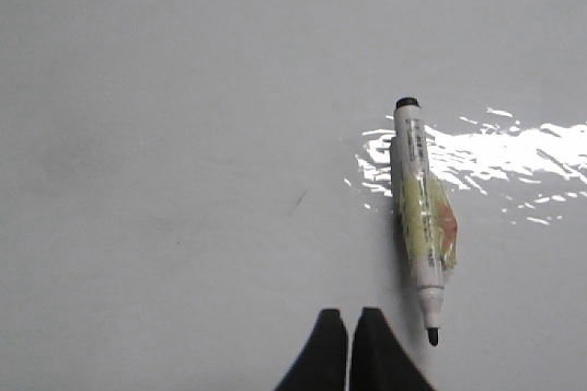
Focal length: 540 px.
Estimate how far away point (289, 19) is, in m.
0.354
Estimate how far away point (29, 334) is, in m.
0.270
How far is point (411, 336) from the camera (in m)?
0.270
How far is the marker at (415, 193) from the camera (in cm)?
27.8
